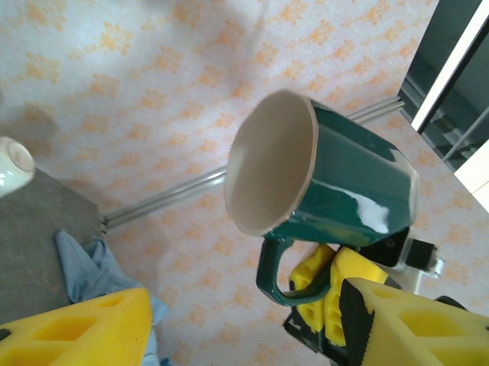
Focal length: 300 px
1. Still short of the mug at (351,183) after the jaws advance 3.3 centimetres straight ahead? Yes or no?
yes
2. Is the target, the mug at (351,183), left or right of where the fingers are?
right
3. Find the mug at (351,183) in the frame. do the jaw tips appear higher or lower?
lower
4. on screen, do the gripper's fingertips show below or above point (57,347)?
above
